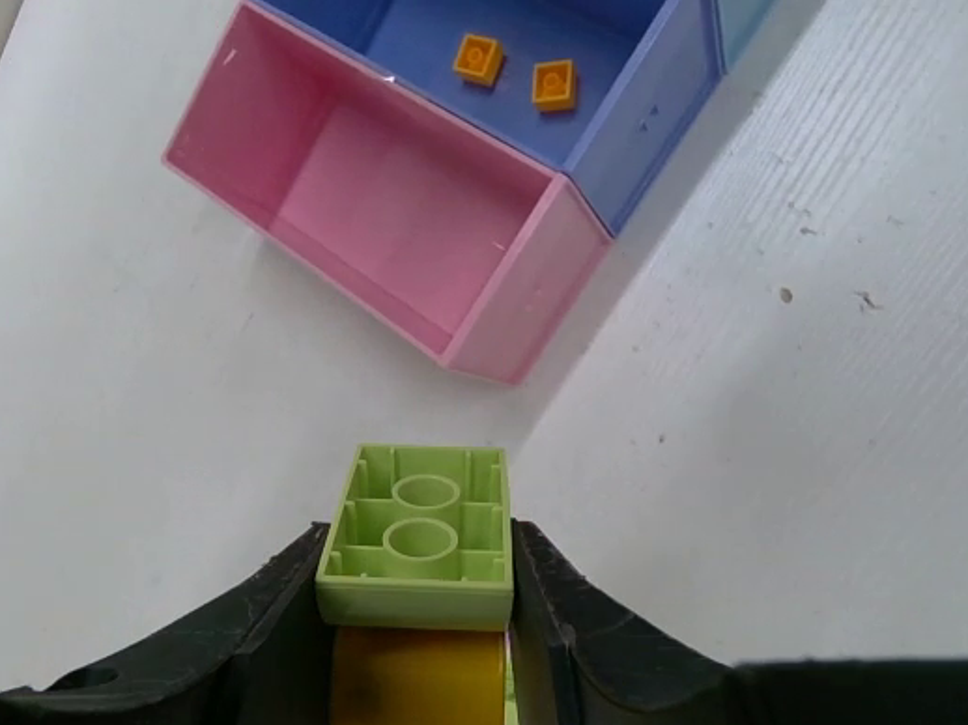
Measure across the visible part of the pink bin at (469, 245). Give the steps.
True size: about 17.8 cm
Edge pixels: (195, 99), (568, 306)
Size in the image = sqrt((568 - 195)^2 + (306 - 99)^2) = 427 px
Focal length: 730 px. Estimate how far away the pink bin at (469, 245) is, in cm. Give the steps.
Distance from the camera = focal length * true size / size in the image = 730 * 17.8 / 427 = 30.4 cm
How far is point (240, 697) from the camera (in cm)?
7.8
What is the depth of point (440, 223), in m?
0.329
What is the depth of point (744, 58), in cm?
28.1
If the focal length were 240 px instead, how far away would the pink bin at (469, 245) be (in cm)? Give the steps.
Distance from the camera = focal length * true size / size in the image = 240 * 17.8 / 427 = 10.0 cm
